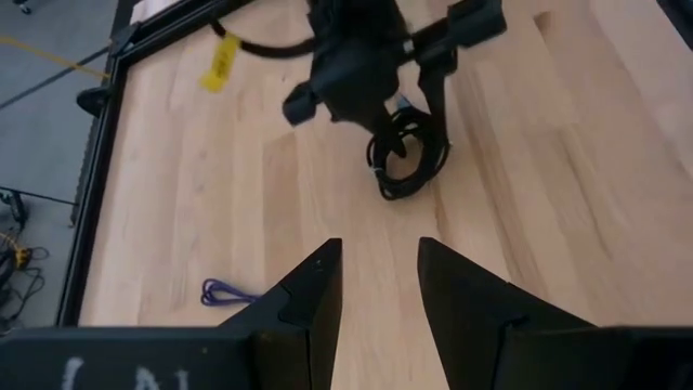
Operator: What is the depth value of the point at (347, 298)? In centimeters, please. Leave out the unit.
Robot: 33.0
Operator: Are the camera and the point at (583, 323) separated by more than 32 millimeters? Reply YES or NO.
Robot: YES
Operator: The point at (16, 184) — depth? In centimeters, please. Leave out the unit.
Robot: 247.0
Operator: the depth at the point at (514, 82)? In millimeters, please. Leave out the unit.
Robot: 338
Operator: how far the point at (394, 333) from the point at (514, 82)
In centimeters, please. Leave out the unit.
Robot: 26.1
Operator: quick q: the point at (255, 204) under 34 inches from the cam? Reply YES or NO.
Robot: YES
